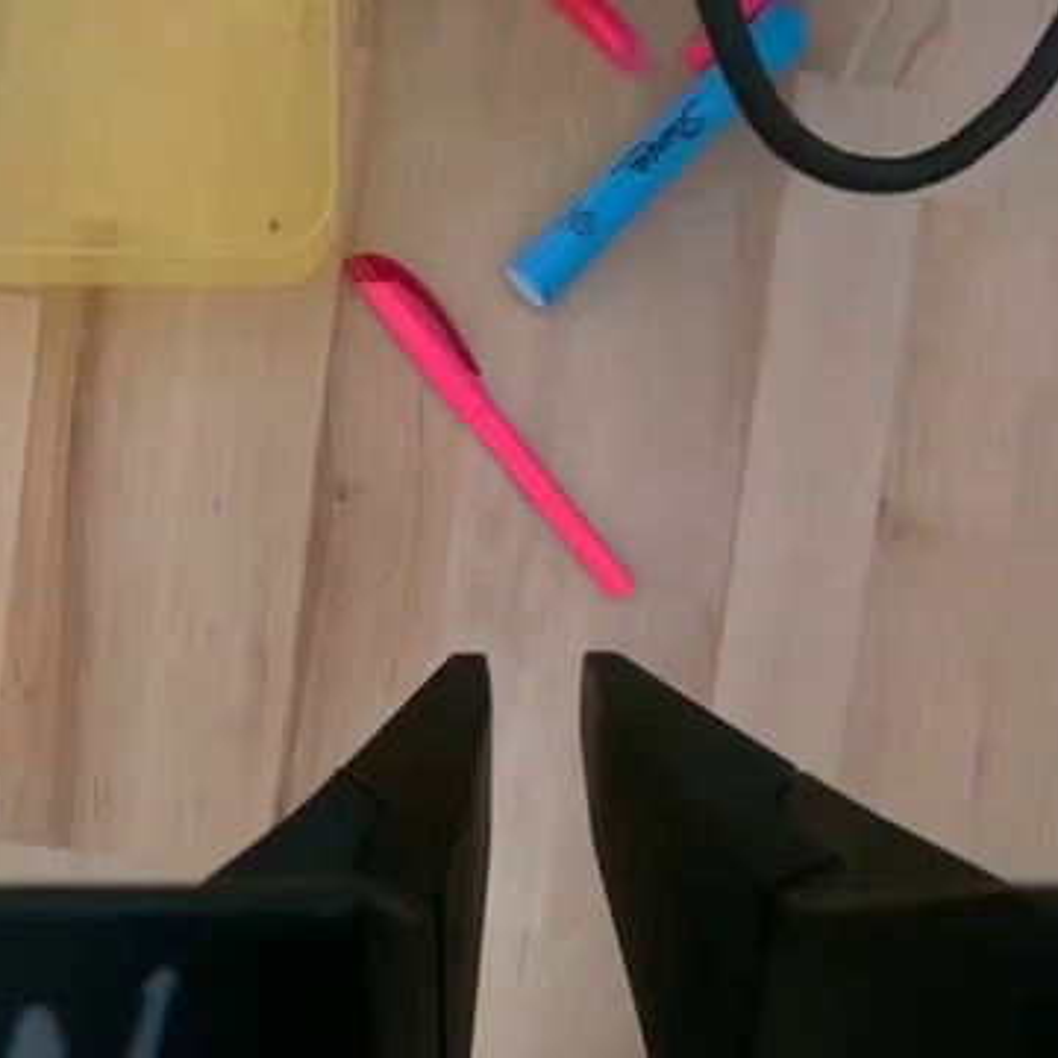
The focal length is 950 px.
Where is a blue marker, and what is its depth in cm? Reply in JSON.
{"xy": [697, 119], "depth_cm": 29.1}
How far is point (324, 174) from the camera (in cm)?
30.3
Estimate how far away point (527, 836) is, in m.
0.32
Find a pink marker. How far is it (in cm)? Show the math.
Position in the image: (398, 295)
Opposite edges: (366, 253), (623, 596)
Size in the image = √((623 - 366)² + (596 - 253)²) = 429 px
Physical size ≈ 13.7 cm
Distance = focal length × physical size / size in the image = 950 × 13.7 / 429 = 30.3 cm
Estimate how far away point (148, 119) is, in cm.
30.1
